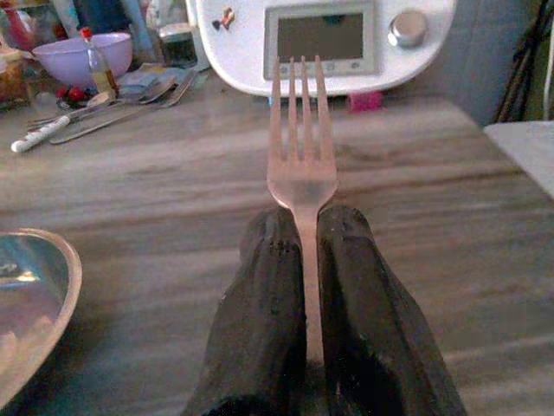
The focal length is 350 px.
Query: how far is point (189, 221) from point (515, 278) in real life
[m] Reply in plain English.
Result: Around 0.196 m, point to point.
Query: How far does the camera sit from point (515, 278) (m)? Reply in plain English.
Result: About 0.172 m.
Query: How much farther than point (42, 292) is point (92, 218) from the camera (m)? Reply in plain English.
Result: Point (92, 218) is 0.081 m farther back.
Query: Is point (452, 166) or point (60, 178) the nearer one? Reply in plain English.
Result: It's point (452, 166).
